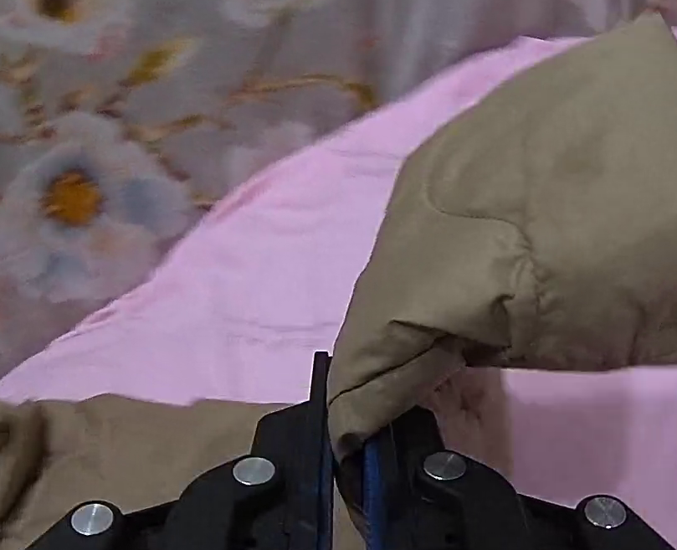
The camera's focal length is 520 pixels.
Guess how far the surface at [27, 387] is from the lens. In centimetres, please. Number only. 47.8
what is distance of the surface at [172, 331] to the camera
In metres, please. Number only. 0.467
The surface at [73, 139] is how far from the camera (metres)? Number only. 0.476
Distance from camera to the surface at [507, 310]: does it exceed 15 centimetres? nope
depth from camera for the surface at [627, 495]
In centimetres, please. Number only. 18.8
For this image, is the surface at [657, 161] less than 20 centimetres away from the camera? yep
